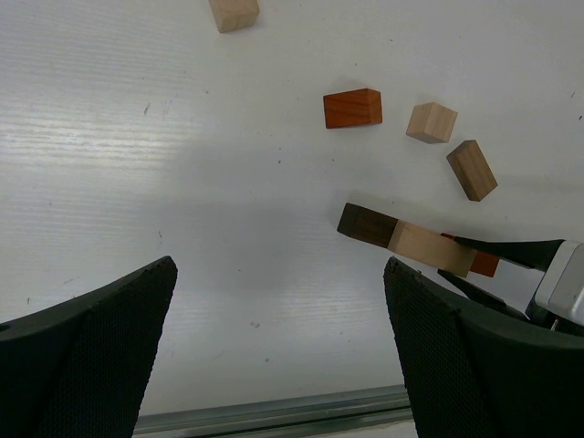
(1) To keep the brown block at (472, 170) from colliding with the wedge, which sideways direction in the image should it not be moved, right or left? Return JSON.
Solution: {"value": "left"}
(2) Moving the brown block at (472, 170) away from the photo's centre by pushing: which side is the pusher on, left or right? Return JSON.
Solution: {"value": "left"}
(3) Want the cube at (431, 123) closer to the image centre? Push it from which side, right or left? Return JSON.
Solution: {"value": "right"}
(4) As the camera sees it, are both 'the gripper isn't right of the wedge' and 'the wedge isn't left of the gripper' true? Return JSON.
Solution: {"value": "yes"}
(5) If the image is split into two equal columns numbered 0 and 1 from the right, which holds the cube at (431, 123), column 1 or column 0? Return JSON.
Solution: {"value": "column 0"}
